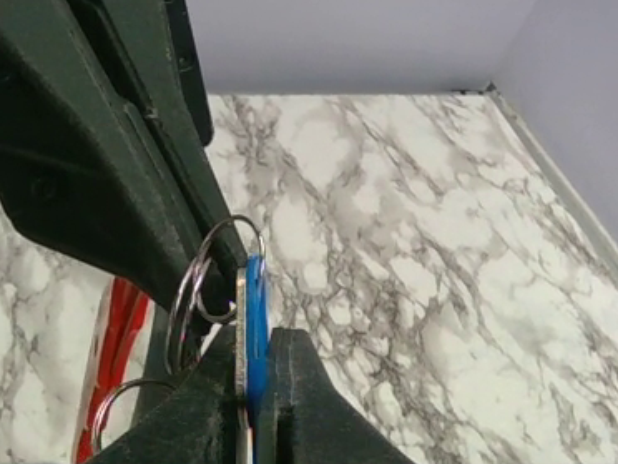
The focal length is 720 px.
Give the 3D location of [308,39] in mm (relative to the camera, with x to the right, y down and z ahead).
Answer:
(-1, -220, 829)

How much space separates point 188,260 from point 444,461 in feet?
1.628

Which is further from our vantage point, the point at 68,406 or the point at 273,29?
the point at 273,29

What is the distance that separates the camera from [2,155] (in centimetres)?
17.1

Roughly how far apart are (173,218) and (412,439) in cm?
49.2

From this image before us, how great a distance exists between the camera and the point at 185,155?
13.6cm

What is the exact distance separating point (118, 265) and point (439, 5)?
0.782 m

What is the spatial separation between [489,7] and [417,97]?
0.139m

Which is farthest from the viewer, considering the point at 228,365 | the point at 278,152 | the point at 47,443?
the point at 278,152

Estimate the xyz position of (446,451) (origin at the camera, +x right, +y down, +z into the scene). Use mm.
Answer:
(111, 178, 581)

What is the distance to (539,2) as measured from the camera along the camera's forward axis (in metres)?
0.914

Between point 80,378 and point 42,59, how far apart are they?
1.427 ft

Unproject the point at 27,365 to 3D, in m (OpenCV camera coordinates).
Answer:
(-0.207, 0.098, 0.522)

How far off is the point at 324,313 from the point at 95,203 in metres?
0.483

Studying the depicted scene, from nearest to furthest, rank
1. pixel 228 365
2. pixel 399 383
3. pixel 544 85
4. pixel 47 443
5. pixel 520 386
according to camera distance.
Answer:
pixel 228 365 < pixel 47 443 < pixel 399 383 < pixel 520 386 < pixel 544 85

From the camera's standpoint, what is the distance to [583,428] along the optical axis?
641mm

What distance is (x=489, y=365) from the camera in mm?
654

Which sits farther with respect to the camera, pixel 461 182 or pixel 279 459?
pixel 461 182

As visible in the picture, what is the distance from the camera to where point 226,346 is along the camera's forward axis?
0.129m

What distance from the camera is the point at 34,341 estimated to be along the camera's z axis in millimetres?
535

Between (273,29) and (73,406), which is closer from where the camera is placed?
(73,406)

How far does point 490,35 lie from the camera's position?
929mm

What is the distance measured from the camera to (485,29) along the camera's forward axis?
919 mm
